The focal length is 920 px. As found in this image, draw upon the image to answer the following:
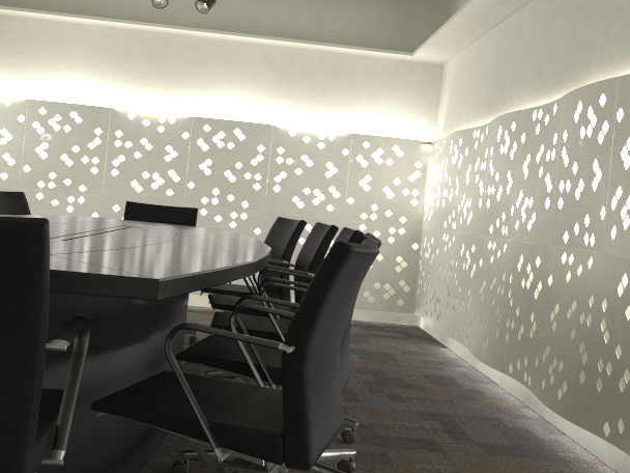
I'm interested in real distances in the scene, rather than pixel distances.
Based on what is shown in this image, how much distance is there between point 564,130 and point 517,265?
2.50 feet

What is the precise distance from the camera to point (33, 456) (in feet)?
5.14

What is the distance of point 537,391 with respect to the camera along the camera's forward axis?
12.9 ft

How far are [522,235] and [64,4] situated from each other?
4176mm

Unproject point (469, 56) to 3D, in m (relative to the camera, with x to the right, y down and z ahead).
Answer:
(1.05, -1.21, 6.14)

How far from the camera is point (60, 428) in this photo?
171cm

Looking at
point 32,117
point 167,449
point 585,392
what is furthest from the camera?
point 32,117

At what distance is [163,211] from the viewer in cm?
533

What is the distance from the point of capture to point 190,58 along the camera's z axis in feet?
22.6

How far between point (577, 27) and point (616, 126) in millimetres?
885

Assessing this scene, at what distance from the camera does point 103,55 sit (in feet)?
22.5

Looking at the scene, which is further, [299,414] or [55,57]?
[55,57]

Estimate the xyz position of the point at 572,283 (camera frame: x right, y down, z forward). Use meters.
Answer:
(1.03, 0.19, 3.68)

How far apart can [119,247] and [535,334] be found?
217cm

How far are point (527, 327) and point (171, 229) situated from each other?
5.52ft

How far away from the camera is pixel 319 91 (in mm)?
6972

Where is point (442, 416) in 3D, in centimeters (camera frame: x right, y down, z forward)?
(54, 75, 389)

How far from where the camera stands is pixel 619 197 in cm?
342

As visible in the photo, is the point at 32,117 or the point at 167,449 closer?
the point at 167,449

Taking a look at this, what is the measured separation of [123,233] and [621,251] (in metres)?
1.76

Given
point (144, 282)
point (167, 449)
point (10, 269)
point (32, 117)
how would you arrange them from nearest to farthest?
point (10, 269), point (144, 282), point (167, 449), point (32, 117)

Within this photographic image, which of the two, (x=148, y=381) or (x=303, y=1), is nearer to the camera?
(x=148, y=381)

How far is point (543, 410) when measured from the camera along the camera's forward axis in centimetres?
407
